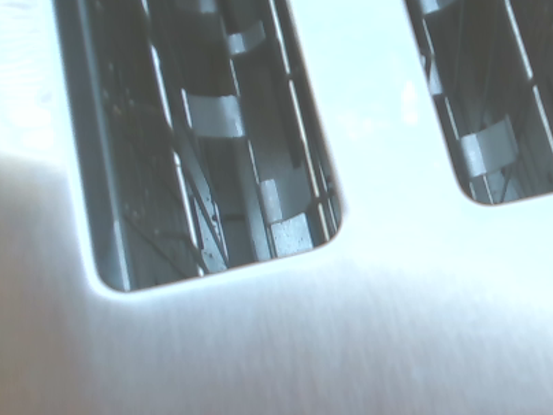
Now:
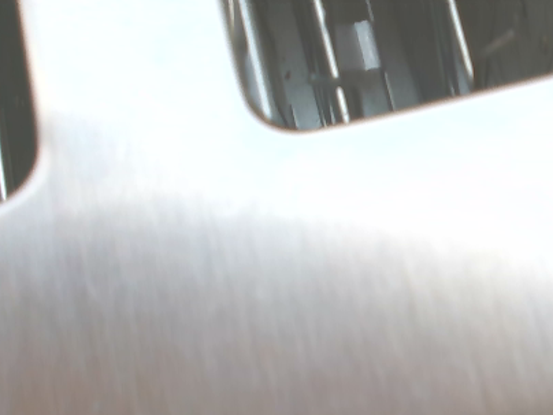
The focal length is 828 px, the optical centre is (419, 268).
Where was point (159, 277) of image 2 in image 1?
[415, 291]
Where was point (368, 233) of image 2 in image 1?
[534, 265]
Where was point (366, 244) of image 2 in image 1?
[533, 272]
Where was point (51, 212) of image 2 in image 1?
[349, 254]
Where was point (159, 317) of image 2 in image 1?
[417, 313]
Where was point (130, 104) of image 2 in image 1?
[390, 190]
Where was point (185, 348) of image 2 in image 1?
[434, 331]
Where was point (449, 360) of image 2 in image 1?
out of view
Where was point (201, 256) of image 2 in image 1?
[439, 279]
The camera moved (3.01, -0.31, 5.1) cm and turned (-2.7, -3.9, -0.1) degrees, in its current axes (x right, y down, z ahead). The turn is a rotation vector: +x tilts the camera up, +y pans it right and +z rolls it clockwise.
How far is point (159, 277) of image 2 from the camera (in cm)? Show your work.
Same point in image 1: (415, 291)
Lens distortion: small
Without the rotation = (415, 291) rotated by (2.7, 3.9, 0.1) degrees = (471, 252)
Shift in x = 471 − 159 = 312 px
Pixels from centre = 471 − 419 = 52 px
Depth = (focal length × move right − pixels from centre × move ahead) ÷ shift = (828 × 3.01 − 52 × 5.1) ÷ 312 = (2492.28 − 265.2) ÷ 312 = 2227.08 ÷ 312 = 7.1 cm
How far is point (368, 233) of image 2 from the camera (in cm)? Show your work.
Same point in image 1: (534, 265)
Lens distortion: small
Without the rotation = (534, 265) rotated by (2.7, 3.9, 0.1) degrees = (592, 226)
Shift in x = 592 − 368 = 224 px
Pixels from centre = 592 − 419 = 173 px
Depth = (focal length × move right − pixels from centre × move ahead) ÷ shift = (828 × 3.01 − 173 × 5.1) ÷ 224 = (2492.28 − 882.3) ÷ 224 = 1609.98 ÷ 224 = 7.2 cm
